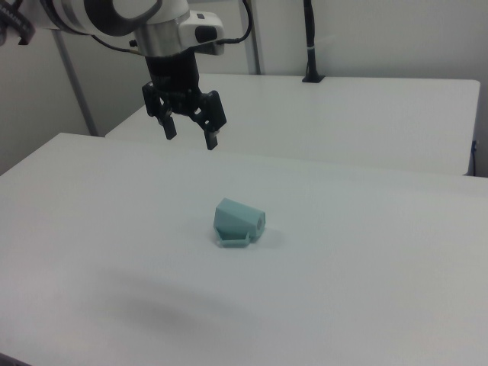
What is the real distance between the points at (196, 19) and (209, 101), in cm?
12.0
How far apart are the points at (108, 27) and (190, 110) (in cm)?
20.0
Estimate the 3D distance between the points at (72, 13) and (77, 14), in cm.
0.8
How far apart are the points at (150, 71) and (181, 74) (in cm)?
5.0
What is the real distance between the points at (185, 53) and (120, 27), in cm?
14.1
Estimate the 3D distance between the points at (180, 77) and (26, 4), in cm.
22.1
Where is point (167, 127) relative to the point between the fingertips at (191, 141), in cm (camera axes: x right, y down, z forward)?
-4.3, -2.4, 0.3
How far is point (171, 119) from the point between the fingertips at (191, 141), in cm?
5.4
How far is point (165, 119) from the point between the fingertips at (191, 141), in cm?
5.8
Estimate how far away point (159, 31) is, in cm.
64.3
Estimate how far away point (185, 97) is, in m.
0.728
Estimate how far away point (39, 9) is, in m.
0.598
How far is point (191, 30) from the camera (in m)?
0.659
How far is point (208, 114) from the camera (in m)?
0.721
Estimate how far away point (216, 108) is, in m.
0.721
